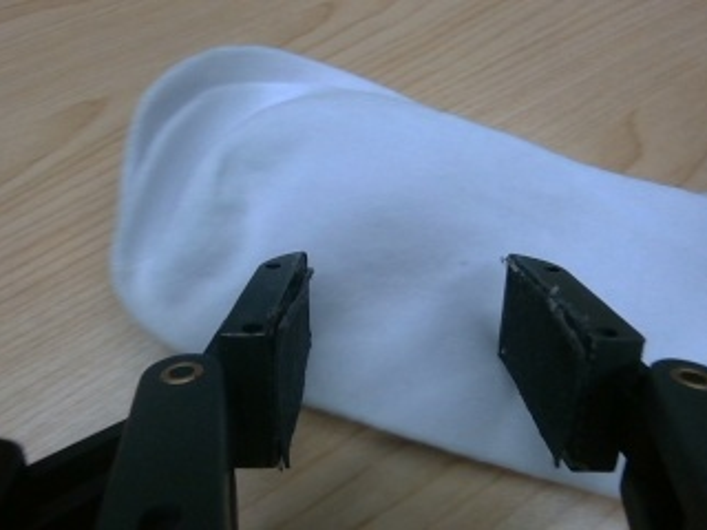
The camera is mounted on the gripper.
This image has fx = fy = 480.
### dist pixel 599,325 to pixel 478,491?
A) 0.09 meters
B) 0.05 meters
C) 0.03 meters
B

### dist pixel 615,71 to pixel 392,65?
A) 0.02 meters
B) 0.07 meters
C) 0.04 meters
B

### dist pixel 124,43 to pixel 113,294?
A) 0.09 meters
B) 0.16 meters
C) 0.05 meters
A

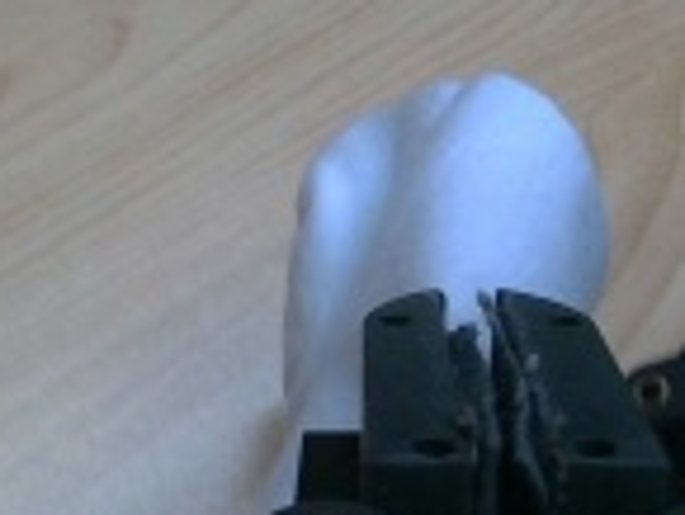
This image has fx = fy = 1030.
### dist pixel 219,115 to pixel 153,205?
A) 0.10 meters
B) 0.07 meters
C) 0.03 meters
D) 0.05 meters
C

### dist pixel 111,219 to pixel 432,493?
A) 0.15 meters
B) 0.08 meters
A

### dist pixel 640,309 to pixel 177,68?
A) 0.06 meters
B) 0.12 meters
B

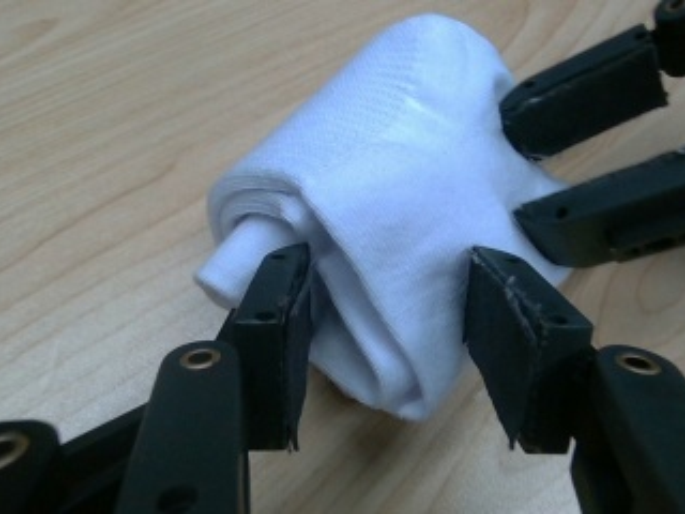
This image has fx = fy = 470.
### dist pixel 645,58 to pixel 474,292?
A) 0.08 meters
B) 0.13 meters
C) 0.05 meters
A

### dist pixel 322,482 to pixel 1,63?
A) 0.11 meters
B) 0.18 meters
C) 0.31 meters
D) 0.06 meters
B

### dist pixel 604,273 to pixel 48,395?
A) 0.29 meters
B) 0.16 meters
B

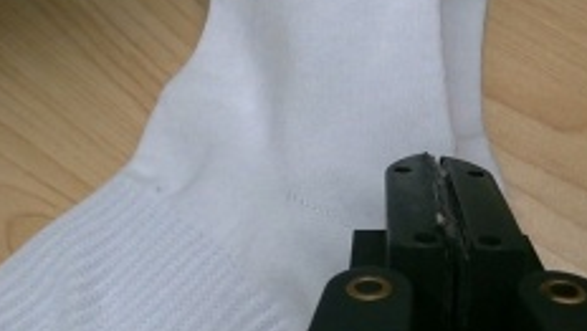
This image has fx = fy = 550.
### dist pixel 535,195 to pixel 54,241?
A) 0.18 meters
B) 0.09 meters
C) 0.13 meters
C

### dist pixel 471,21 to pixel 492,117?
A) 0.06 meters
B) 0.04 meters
B

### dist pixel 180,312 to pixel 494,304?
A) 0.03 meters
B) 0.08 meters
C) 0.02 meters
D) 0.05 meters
B

